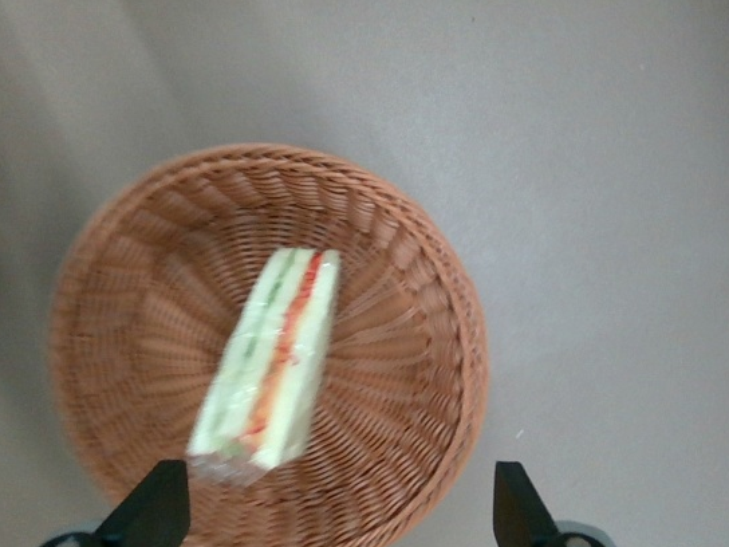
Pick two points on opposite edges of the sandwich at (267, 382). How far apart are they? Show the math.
Actual size ≈ 15.3 cm
Endpoints: (233, 482), (314, 250)
Size in pixels = √((314 - 233)² + (482 - 250)²) = 246 px
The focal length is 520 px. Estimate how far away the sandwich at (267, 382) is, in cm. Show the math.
Depth = focal length · actual size / size in pixels = 520 · 15.3 / 246 = 32.3 cm
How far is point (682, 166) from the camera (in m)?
0.372
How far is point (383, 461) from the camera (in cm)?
39.4
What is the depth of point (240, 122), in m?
0.371
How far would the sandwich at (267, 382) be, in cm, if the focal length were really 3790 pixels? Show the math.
Depth = focal length · actual size / size in pixels = 3790 · 15.3 / 246 = 235.7 cm
